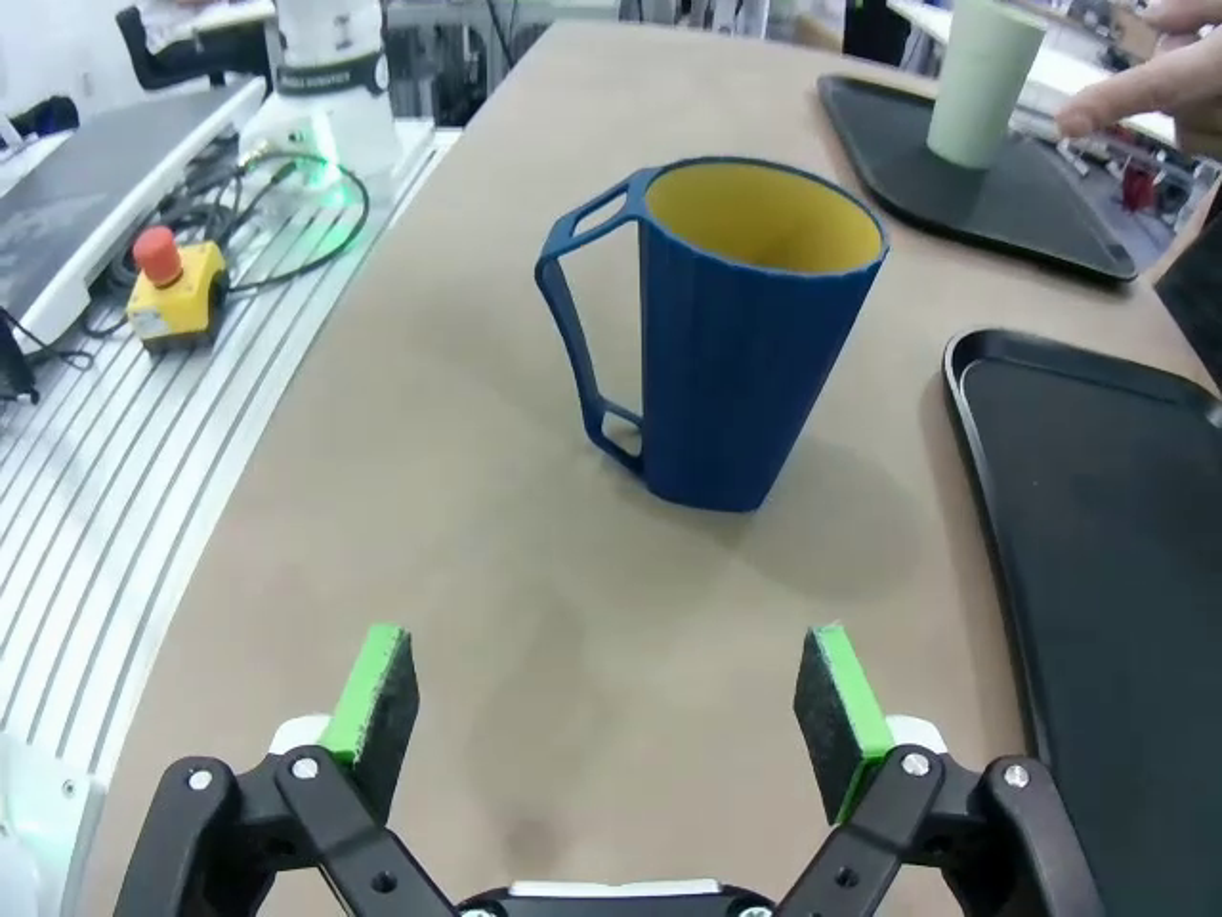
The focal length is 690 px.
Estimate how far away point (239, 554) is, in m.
0.24
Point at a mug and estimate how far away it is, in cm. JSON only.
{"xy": [745, 337], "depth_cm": 19.2}
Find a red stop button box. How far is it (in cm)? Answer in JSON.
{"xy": [170, 287], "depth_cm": 48.4}
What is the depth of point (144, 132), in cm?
72.2
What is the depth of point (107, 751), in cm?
30.2
